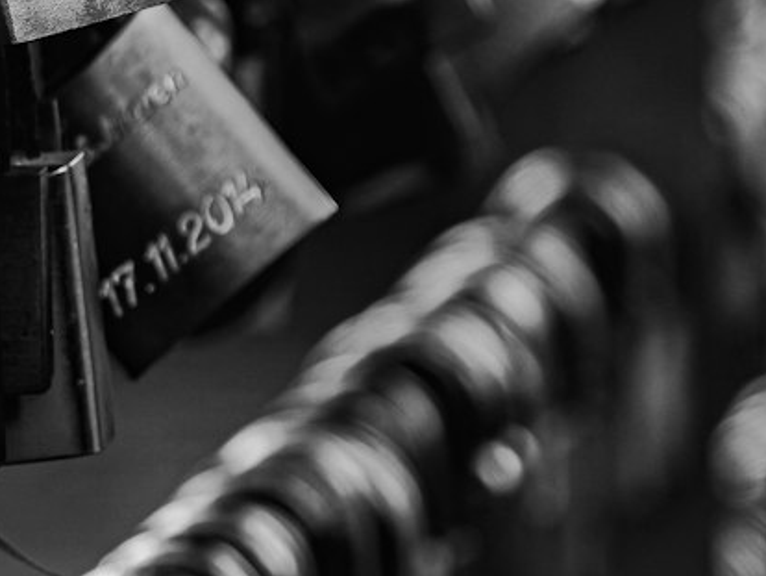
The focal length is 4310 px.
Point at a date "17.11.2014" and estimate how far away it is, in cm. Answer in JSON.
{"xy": [178, 243], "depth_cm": 62.6}
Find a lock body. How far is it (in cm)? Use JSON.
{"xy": [178, 186], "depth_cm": 62.5}
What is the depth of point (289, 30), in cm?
72.9
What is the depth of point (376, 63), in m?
0.730
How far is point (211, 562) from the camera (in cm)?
71.2
